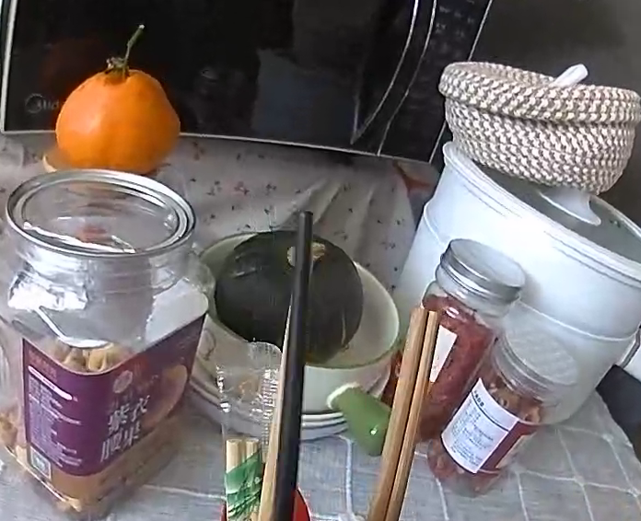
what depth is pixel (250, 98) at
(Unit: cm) 51.6
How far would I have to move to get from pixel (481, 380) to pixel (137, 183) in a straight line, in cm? 24.9
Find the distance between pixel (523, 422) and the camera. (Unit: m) 0.345
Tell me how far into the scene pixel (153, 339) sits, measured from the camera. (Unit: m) 0.248
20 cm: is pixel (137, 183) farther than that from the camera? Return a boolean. true
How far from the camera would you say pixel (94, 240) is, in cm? 22.5
